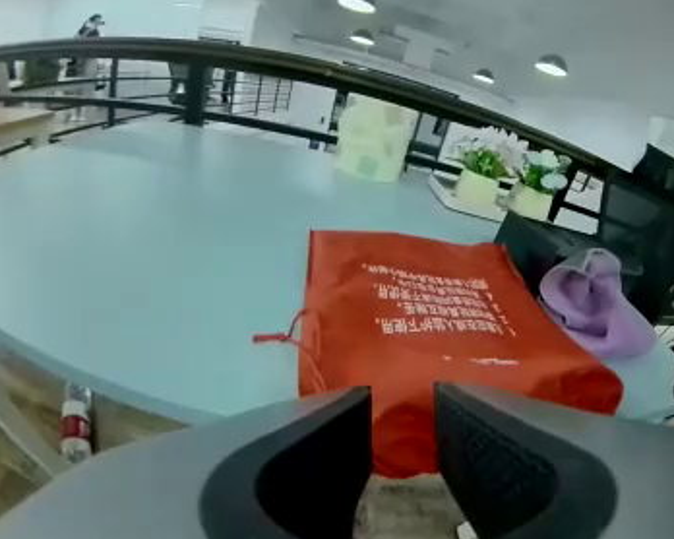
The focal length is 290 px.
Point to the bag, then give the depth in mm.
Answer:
(438, 330), 237 mm

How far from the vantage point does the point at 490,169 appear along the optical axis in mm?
574

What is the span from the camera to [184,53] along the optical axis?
2.512 feet

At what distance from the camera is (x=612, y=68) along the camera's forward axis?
7.873 ft

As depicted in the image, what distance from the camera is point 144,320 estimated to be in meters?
0.213

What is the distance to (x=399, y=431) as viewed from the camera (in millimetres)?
170

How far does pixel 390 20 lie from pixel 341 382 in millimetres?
6395

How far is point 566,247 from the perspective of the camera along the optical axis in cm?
32.6

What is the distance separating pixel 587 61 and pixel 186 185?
539.0cm

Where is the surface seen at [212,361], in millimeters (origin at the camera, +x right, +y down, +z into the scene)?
(-87, 63, 198)

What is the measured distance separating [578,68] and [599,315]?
5370 mm

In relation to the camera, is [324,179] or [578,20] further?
[578,20]

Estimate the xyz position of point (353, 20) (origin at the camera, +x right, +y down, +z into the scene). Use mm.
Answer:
(102, -4760, 4513)

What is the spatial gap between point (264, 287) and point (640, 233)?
1.284 m

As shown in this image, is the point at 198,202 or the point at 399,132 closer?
the point at 198,202

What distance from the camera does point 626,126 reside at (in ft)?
9.106

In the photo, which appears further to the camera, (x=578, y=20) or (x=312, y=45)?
(x=312, y=45)

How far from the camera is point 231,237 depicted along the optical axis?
0.336 metres
